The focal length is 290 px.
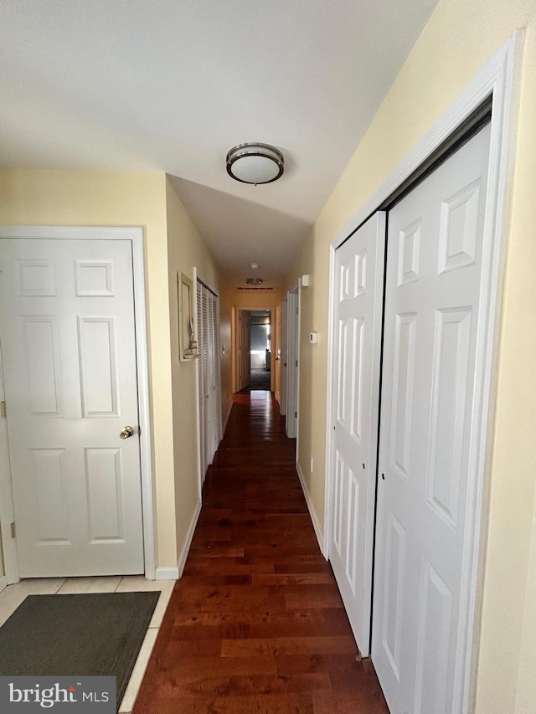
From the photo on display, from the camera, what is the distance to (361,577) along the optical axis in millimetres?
1347

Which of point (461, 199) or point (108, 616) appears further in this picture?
point (108, 616)

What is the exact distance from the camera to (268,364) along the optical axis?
10.8 m

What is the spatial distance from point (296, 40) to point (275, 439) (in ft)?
12.6

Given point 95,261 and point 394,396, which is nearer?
point 394,396

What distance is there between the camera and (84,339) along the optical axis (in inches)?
64.7

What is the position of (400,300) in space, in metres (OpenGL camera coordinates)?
(0.48, 0.20, -1.06)

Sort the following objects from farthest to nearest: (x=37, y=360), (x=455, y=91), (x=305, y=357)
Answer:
(x=305, y=357), (x=37, y=360), (x=455, y=91)

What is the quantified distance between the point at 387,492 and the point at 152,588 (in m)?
1.51

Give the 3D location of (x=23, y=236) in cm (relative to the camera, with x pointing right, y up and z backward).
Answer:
(-132, 65, -157)

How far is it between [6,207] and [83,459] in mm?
1451

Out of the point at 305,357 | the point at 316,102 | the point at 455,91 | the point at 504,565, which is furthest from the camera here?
the point at 305,357

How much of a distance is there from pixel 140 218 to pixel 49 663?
2.17 metres

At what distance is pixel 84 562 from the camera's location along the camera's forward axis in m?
1.75

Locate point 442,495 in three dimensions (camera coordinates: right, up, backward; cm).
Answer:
(49, -39, -81)

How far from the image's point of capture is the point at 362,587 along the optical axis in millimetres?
1329

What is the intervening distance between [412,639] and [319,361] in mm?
1487

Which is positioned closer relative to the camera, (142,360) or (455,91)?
(455,91)

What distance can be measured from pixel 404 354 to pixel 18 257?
199 centimetres

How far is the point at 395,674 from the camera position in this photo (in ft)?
3.58

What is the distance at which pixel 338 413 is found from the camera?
172cm

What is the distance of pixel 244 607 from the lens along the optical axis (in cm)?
158

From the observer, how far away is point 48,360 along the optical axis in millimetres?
1643
